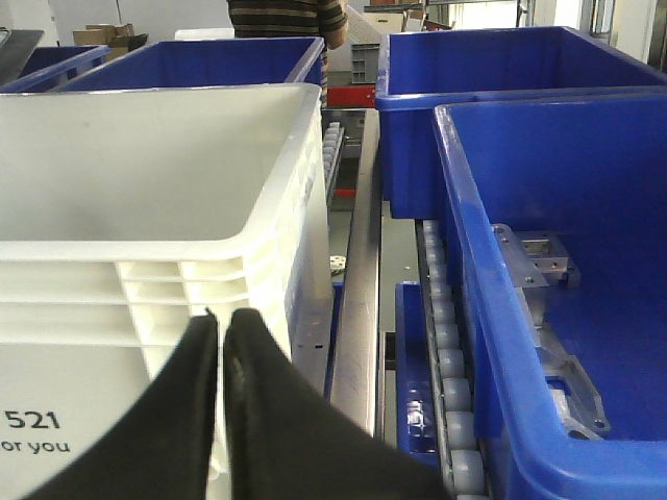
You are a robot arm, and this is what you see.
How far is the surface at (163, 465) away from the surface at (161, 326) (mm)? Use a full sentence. Measured point to point, the surface at (163, 465) and the surface at (161, 326) are 209 millimeters apart.
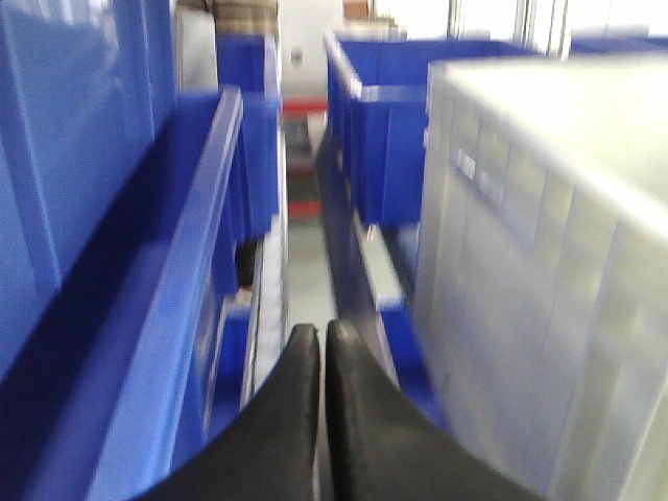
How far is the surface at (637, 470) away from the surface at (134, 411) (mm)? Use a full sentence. Measured point to point, the surface at (637, 470) and the surface at (134, 411) are 175 millimeters apart.
